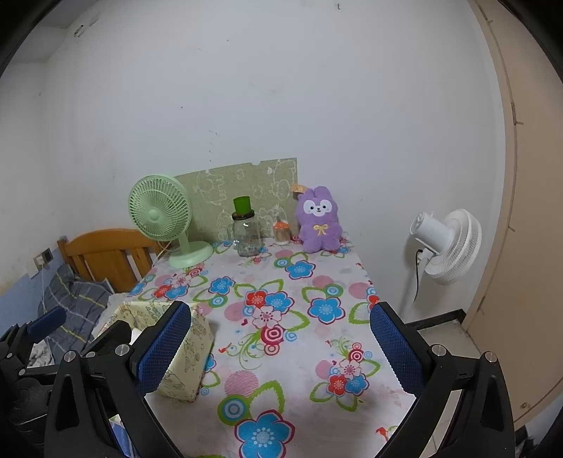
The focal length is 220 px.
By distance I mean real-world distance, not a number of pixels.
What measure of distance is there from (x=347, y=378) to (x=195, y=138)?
81.3 centimetres

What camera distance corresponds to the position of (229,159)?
70.5cm

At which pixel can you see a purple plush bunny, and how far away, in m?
[318, 220], 0.659 m

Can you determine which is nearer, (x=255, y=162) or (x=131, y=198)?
(x=131, y=198)

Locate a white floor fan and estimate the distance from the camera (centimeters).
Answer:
(447,246), 58.2 centimeters

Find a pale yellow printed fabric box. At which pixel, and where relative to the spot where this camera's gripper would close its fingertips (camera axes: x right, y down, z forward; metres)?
(186, 355), offset (-0.141, 0.134, 0.141)

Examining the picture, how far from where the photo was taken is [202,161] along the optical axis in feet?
2.324

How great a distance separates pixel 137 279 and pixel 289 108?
1058 millimetres

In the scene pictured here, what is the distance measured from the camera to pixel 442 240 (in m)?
0.587

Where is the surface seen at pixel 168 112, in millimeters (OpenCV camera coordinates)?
(-412, -476, 623)

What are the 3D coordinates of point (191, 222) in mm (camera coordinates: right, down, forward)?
(-352, -75, 812)

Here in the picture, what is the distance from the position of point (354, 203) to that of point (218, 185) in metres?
0.500

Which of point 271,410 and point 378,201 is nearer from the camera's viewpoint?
point 271,410

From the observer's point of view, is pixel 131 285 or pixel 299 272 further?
pixel 131 285

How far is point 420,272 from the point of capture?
26.96 inches

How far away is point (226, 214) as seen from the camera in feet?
2.600

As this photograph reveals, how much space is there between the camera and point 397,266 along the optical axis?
33.70 inches

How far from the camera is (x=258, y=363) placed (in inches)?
13.35

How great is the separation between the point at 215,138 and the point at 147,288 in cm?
54.5

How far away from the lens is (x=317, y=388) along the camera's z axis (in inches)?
11.04
